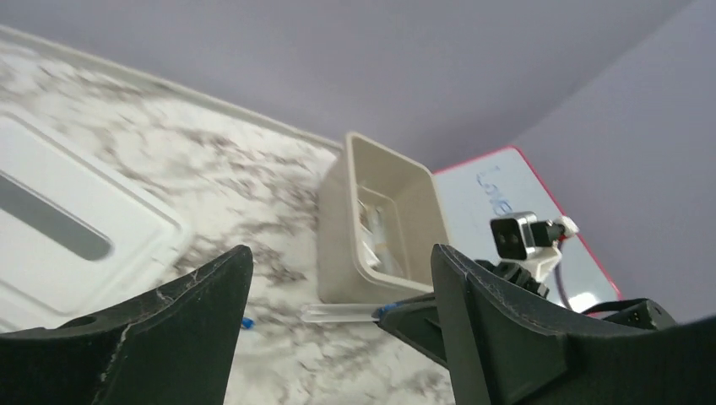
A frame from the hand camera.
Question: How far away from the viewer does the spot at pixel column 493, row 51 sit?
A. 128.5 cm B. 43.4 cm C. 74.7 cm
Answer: C. 74.7 cm

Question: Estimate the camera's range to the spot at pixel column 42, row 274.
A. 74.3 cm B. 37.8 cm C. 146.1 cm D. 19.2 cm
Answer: B. 37.8 cm

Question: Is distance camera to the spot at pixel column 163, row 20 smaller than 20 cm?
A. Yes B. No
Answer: B. No

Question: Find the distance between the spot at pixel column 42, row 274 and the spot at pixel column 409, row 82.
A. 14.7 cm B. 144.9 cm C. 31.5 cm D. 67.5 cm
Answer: D. 67.5 cm

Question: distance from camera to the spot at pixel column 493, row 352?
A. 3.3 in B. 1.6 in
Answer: A. 3.3 in

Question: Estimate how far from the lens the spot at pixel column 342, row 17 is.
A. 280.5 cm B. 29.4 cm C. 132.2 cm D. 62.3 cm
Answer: D. 62.3 cm

